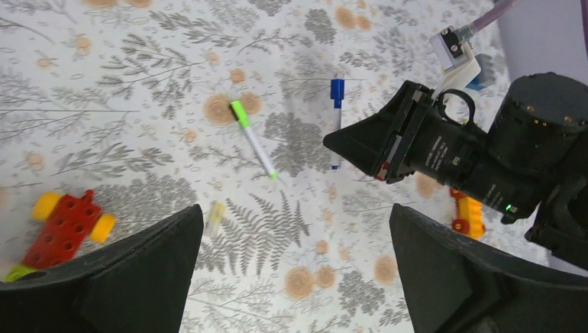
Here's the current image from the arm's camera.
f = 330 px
Guess how far the spot at pixel <528, 39> is from the lens. [mm] Leave out the unit. -> 778
which one is more distant the spot at pixel <238, 273> or the spot at pixel <59, 179> -> spot at pixel <238, 273>
From the camera's point of view, how much farther is the spot at pixel <423, 36> than the spot at pixel <303, 316>? [mm] Leave out the unit. -> 243
Please compute the straight-line distance between the spot at pixel <13, 128> and the spot at pixel <59, 179>. [mm] Leave out the unit. -> 60
Next, the distance between the spot at pixel <303, 316> and the spot at pixel <528, 39>. [mm] Leave out the unit. -> 833
Has the spot at pixel <466, 233> got more than 400 mm of space between it and the camera? Write 1 for yes and 0 for no. -> 1
Taking 800 mm as the threshold, is the spot at pixel <13, 128> beyond it from the camera? Write 1 for yes and 0 for no. -> 0
